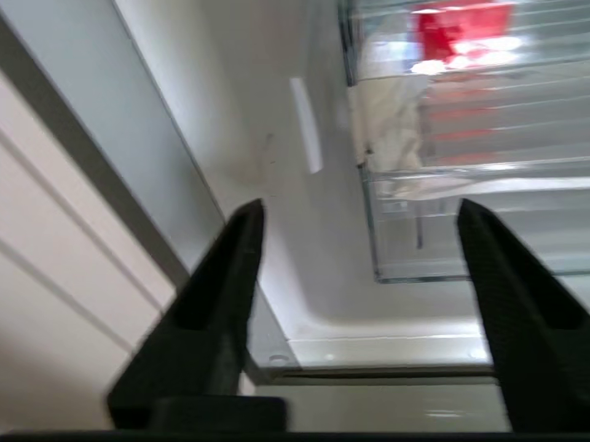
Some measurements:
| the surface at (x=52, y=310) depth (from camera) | 258 mm. |
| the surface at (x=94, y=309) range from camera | 252 mm. |
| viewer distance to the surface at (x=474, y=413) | 207 mm. |
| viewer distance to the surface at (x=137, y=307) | 245 mm. |
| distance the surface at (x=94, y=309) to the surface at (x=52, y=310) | 28 mm. |
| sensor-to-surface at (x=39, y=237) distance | 201 mm. |
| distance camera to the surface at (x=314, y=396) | 236 mm. |
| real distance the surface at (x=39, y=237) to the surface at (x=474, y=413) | 241 mm. |
